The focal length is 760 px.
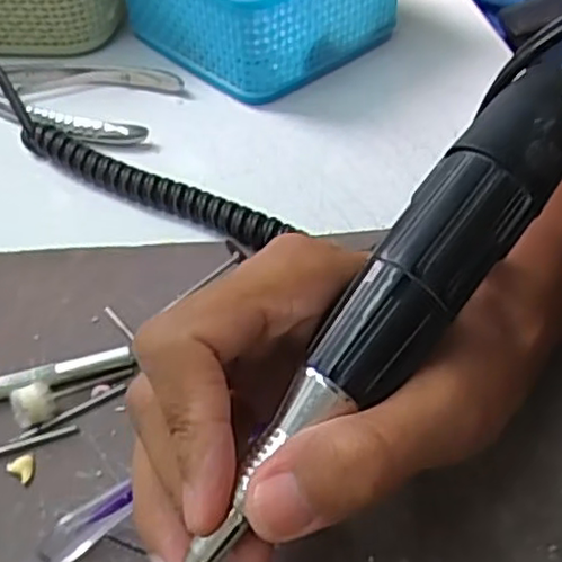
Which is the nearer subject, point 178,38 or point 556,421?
point 556,421

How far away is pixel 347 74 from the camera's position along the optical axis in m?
0.45

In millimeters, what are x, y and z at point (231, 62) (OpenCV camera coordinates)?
(-27, -119, 410)

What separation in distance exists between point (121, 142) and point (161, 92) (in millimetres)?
52

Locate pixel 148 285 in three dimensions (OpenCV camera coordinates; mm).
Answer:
(-56, 2, 325)

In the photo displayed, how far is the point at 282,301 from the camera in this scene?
0.630 feet

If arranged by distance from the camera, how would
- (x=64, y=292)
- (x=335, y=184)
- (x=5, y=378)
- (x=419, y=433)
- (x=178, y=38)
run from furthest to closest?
1. (x=178, y=38)
2. (x=335, y=184)
3. (x=64, y=292)
4. (x=5, y=378)
5. (x=419, y=433)

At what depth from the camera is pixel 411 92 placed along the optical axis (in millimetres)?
437

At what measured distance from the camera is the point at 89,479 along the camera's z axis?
0.27 m

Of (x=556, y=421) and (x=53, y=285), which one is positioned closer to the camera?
(x=556, y=421)

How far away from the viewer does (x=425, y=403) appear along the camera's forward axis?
0.18 meters

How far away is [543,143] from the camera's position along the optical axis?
0.638 ft

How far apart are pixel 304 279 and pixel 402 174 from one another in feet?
0.64

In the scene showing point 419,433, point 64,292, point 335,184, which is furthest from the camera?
point 335,184

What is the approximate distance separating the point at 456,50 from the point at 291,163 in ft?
0.52

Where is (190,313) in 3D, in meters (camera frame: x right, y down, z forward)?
(-0.021, 0.008, 0.182)

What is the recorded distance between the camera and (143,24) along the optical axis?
1.500 ft

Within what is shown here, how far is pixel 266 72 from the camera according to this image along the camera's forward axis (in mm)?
413

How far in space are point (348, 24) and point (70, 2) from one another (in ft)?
0.52

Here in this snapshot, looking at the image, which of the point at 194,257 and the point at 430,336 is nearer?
the point at 430,336

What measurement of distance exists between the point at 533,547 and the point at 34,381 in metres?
0.18

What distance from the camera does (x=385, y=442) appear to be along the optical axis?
0.17 meters

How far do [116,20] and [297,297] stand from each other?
0.33 metres
